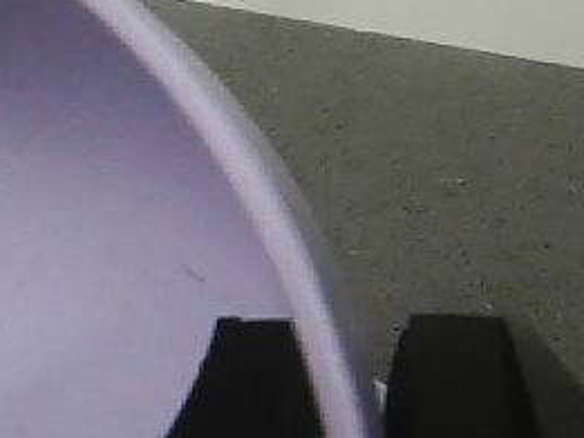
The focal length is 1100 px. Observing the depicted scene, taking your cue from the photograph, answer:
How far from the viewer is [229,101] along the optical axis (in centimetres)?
9.8

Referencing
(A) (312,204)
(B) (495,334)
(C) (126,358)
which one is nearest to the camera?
(B) (495,334)

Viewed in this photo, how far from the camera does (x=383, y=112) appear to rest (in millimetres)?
622

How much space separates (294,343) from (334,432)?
0.018 meters

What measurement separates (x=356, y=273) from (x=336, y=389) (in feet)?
1.398

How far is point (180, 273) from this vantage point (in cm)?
14.3

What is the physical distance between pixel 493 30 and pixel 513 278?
0.214 m

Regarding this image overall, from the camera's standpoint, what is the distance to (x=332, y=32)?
0.693m

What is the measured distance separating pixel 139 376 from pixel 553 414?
7.2cm

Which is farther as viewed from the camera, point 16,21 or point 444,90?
point 444,90

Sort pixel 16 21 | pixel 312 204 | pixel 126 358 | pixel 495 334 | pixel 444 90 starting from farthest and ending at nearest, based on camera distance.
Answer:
pixel 444 90 > pixel 312 204 > pixel 126 358 > pixel 16 21 > pixel 495 334

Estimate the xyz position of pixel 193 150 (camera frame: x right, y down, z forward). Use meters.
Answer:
(-0.012, -0.008, 0.131)

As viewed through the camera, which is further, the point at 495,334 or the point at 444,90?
the point at 444,90

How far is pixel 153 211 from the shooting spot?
0.461 feet

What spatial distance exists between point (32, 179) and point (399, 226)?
40.2cm

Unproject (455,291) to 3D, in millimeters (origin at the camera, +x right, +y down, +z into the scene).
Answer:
(74, 33, 504)

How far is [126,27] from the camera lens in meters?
0.098

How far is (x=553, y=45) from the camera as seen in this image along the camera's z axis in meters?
0.661

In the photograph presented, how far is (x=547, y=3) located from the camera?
0.646 metres

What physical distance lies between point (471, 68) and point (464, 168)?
10.7cm

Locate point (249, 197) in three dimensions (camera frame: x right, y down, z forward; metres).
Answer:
(-0.004, -0.002, 0.093)

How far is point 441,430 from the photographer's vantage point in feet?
0.307
